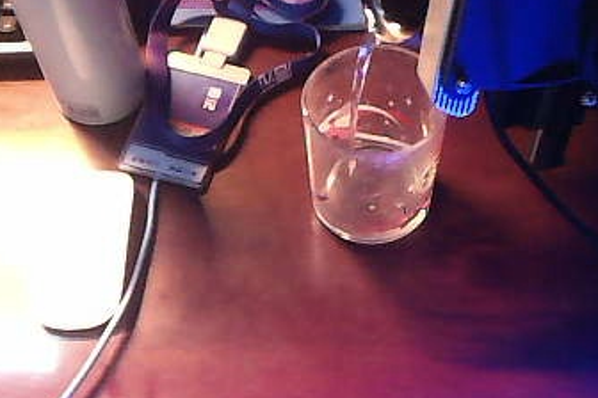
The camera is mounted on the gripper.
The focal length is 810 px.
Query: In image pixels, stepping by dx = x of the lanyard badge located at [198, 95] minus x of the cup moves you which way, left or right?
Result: left
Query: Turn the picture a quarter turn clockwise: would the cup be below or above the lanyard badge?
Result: below
